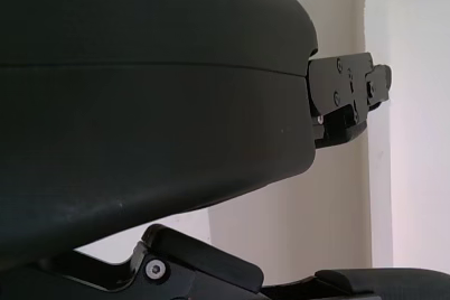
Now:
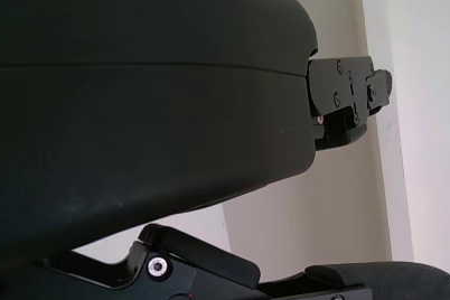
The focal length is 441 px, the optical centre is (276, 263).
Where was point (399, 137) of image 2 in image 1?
[385, 165]
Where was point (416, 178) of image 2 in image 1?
[400, 207]
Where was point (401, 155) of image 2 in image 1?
[386, 183]
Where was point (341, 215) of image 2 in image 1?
[324, 237]
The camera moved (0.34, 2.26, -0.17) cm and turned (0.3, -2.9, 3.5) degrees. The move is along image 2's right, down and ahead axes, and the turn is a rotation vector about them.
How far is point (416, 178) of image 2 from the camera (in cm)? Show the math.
Same point in image 1: (400, 207)
Lens distortion: small
With the camera's turn undone = (400, 207) rotated by (-0.3, 2.9, -3.5) degrees = (421, 200)
Shift in y = 200 - 178 = 22 px
Pixels from centre = 200 - 263 = -63 px
Depth = (focal length · move down - pixels from centre · move ahead) / shift = (441 · 2.26 - (-63) · (-0.17)) / 22 = (996.66 - 10.71) / 22 = 985.95 / 22 = 44.8 cm
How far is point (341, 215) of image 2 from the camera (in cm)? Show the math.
Same point in image 1: (324, 237)
Lens distortion: small
With the camera's turn undone = (324, 237) rotated by (-0.3, 2.9, -3.5) degrees = (345, 236)
Shift in y = 236 - 215 = 21 px
Pixels from centre = 236 - 263 = -27 px
Depth = (focal length · move down - pixels from centre · move ahead) / shift = (441 · 2.26 - (-27) · (-0.17)) / 21 = (996.66 - 4.59) / 21 = 992.07 / 21 = 47.2 cm
